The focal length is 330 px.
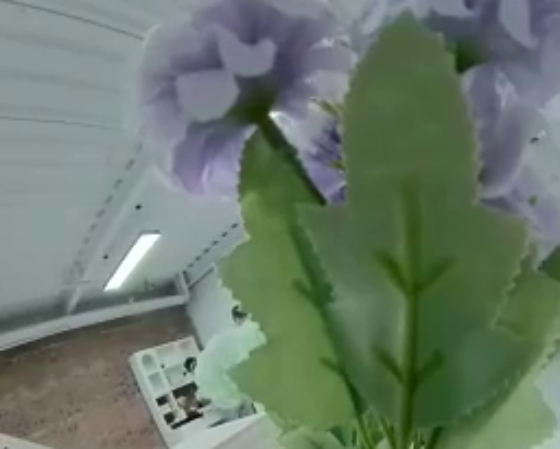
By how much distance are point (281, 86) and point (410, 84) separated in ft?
0.13

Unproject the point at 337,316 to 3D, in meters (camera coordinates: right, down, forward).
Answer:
(0.014, 0.023, 0.083)

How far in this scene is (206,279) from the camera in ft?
15.38

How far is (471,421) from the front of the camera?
0.07 meters

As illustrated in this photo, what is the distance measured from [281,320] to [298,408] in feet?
0.09

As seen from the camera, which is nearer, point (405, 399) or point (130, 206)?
point (405, 399)

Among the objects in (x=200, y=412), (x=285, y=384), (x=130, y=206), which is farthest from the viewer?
(x=200, y=412)

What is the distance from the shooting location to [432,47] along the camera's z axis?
0.07 meters

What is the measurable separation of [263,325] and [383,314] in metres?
0.04

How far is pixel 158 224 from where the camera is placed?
12.785 ft

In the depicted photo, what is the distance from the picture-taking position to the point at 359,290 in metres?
0.08

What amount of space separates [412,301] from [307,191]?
4.2 cm

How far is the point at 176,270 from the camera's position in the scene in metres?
4.93

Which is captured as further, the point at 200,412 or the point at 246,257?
the point at 200,412

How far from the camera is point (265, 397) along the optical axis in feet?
0.30

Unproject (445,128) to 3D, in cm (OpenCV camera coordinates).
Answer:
(3.5, -2.4, 7.1)

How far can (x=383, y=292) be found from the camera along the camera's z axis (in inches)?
2.96
